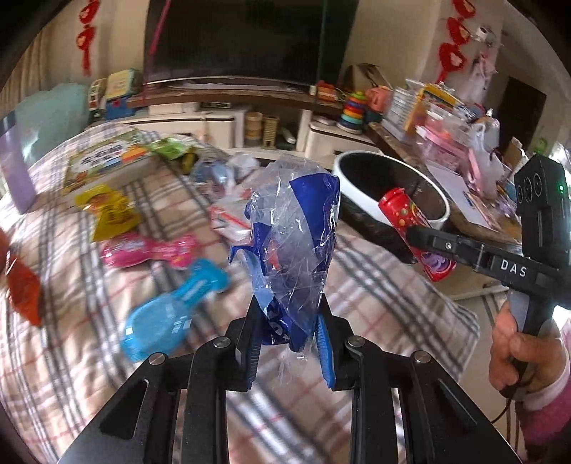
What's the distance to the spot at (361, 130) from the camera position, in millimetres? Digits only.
1065
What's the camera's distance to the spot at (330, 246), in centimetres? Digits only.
10.4
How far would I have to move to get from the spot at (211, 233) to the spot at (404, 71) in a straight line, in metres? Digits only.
1.663
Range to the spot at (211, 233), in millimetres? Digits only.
216
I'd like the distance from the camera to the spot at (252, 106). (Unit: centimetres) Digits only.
111.1
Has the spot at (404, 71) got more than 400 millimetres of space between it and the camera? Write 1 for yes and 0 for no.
1
